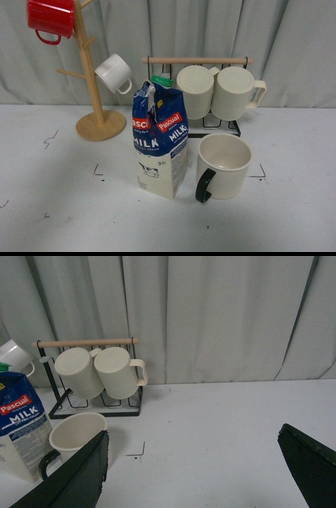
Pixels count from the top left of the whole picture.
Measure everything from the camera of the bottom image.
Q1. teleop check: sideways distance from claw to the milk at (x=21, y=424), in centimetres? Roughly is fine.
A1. 24 cm to the left to line up with the milk at (x=21, y=424).

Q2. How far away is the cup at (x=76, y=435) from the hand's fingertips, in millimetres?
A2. Something like 364 mm.

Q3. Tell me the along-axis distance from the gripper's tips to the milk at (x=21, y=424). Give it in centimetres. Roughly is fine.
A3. Around 17 cm forward.

